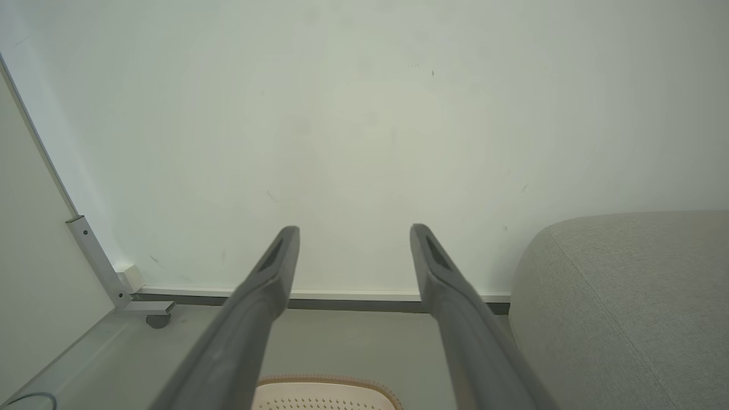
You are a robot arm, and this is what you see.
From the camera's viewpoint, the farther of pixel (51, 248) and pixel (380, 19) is pixel (51, 248).
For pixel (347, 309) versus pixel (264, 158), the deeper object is pixel (347, 309).
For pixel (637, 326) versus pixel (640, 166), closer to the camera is pixel (637, 326).
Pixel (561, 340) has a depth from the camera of 344 millimeters.
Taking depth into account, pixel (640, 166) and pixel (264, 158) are 748 millimeters apart.
